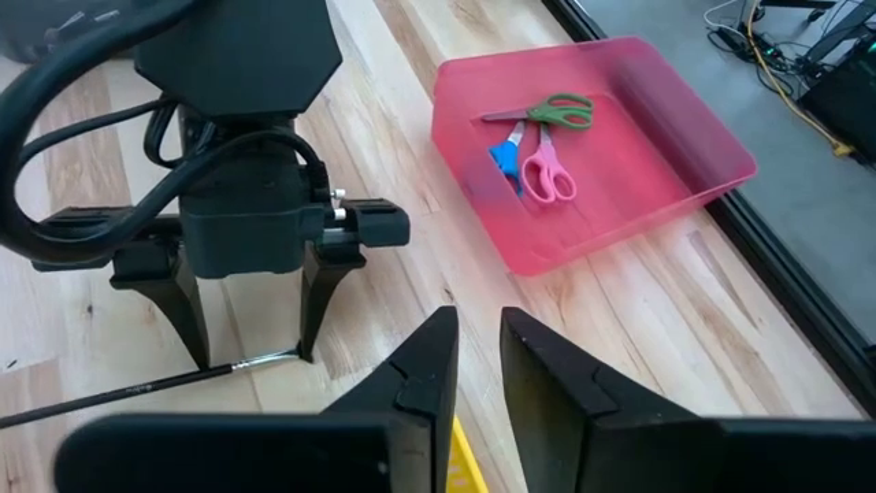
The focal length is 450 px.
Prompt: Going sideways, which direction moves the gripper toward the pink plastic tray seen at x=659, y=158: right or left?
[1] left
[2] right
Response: [2]

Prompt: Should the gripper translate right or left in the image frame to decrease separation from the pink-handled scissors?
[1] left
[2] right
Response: [2]

